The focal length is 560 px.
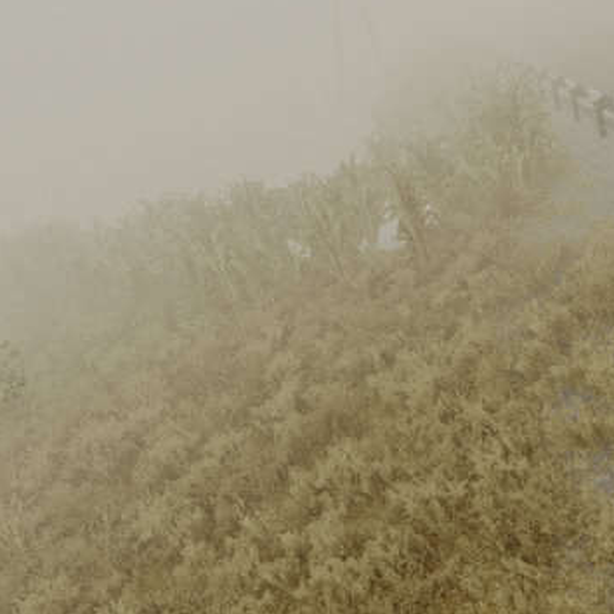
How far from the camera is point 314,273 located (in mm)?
10815

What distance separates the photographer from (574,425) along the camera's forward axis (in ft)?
16.0

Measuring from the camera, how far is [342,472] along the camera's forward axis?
5741mm

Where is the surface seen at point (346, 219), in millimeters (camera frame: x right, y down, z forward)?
(755, -1663, 10208)

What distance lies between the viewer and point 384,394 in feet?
20.7

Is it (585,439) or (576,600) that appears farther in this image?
(585,439)

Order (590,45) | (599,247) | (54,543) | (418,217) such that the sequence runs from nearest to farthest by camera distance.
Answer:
(54,543)
(599,247)
(418,217)
(590,45)

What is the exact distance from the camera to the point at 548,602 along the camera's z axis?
4.15 metres

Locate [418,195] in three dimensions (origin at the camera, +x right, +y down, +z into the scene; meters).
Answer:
(1.66, -1.66, 7.89)

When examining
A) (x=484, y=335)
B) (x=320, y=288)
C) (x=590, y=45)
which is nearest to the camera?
(x=484, y=335)

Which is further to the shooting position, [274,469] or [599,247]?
[599,247]

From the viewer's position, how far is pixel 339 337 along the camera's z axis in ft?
26.6

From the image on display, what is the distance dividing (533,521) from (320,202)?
6159mm

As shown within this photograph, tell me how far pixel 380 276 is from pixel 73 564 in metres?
5.76

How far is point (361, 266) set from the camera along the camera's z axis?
1060cm

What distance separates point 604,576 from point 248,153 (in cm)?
3346

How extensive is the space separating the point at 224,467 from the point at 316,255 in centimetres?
447

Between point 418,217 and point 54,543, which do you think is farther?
point 418,217

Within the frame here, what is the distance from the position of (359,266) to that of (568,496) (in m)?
6.35

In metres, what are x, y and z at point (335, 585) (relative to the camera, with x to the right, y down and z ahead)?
(0.26, 2.05, 4.61)

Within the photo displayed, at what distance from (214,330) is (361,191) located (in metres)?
4.00

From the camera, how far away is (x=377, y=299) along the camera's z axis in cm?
852

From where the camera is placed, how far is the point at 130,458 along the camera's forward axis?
7883 millimetres
